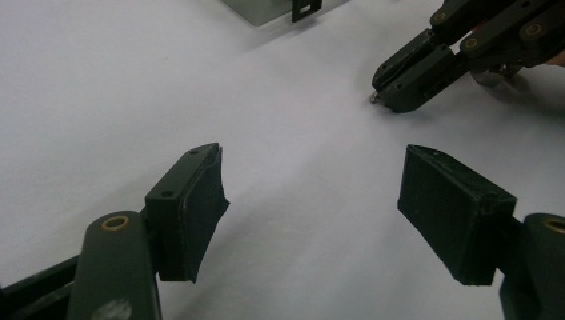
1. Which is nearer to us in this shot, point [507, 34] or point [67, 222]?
Point [67, 222].
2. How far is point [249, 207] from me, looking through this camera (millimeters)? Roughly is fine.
~129 millimetres.
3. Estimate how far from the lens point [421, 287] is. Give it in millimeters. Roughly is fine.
~125 millimetres.
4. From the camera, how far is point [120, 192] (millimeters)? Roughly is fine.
~121 millimetres.
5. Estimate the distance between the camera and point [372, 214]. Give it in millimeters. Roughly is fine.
~138 millimetres.
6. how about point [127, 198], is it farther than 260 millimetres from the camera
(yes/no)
No.
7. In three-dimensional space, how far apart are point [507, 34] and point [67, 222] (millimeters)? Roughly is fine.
~207 millimetres.
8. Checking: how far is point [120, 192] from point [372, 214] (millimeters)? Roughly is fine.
~113 millimetres.
